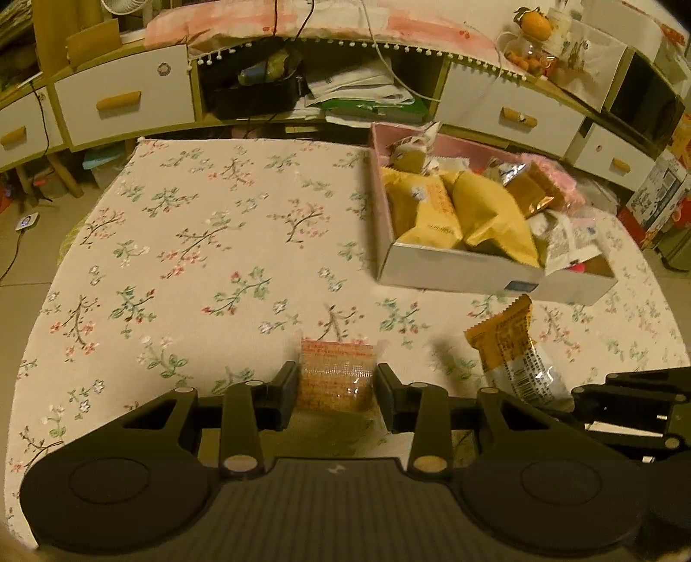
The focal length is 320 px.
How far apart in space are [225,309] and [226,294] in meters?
0.013

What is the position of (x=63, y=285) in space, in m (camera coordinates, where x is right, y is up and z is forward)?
(-0.236, 0.009, 0.204)

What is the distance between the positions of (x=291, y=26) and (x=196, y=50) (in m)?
0.197

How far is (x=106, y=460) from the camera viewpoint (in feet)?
0.165

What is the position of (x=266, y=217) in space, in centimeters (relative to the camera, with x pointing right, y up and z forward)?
(-6.1, 6.9, 27.4)

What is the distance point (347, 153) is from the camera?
0.359m

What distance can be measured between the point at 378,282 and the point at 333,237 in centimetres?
5.7

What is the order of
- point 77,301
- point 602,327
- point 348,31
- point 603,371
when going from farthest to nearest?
point 348,31 → point 602,327 → point 603,371 → point 77,301

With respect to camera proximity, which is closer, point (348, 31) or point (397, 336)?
point (397, 336)

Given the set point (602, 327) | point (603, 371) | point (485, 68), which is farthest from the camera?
point (485, 68)

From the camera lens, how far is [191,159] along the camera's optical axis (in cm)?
32.1

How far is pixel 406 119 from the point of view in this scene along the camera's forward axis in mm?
622

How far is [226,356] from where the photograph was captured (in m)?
0.199

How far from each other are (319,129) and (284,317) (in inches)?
23.45

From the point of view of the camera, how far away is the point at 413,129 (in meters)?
0.327

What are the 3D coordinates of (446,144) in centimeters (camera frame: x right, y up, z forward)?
(13.2, 18.1, 33.8)

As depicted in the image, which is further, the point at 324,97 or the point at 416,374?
the point at 324,97

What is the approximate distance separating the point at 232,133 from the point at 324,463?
0.794 meters

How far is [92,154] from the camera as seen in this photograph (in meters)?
0.629

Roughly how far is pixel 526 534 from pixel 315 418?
0.162 m

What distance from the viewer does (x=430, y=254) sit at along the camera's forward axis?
8.70 inches

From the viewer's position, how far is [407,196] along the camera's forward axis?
25.5cm

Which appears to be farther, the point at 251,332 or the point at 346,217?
the point at 346,217
